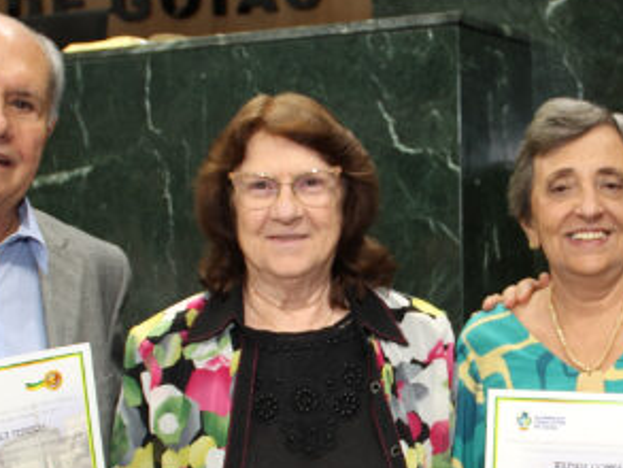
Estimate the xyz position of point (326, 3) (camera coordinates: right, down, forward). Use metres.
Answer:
(0.08, -1.14, 6.45)

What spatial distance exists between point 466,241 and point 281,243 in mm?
938

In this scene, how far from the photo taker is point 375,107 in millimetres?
2903

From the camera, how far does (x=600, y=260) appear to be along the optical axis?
78.4 inches

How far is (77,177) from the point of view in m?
3.32

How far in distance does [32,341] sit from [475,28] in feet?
4.28

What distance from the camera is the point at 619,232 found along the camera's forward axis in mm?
2030

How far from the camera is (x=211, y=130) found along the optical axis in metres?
3.13

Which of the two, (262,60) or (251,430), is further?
(262,60)

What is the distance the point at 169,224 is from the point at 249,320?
1248 millimetres

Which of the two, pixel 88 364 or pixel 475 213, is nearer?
pixel 88 364

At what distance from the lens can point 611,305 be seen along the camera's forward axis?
6.74 feet

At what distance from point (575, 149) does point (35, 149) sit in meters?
0.86

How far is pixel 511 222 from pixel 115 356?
3.87 feet

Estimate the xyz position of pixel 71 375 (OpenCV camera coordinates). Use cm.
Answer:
(-34, 20, 186)

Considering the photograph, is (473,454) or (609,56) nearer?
(473,454)

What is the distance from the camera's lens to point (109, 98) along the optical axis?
3.28 m

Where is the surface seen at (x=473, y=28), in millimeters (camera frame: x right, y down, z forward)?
(357, -452, 2847)

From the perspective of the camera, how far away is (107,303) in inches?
84.7

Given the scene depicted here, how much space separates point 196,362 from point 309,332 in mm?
178

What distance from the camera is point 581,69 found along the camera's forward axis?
3033 millimetres
